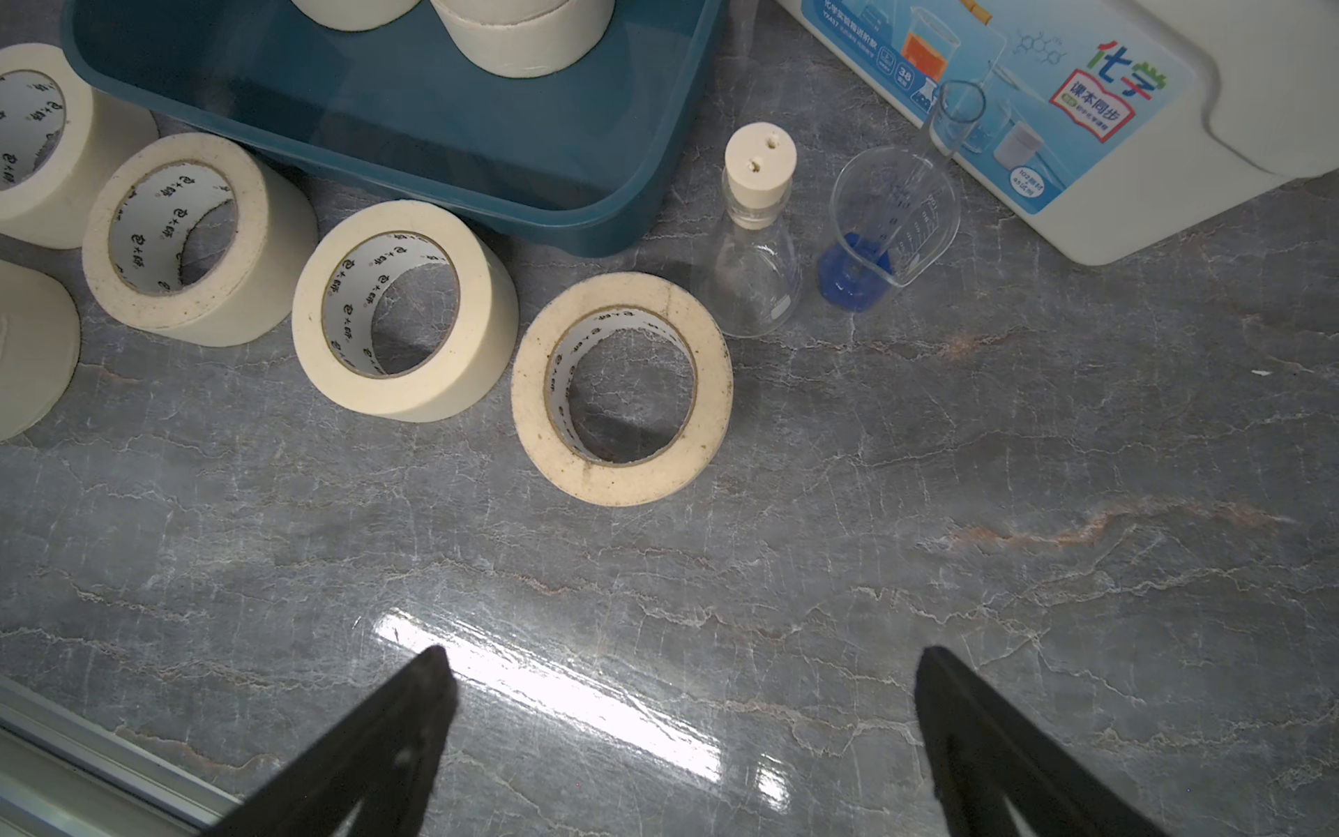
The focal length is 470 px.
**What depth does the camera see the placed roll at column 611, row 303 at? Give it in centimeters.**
25.5 centimeters or so.

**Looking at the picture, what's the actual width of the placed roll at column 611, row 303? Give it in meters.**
Close to 0.117 meters.

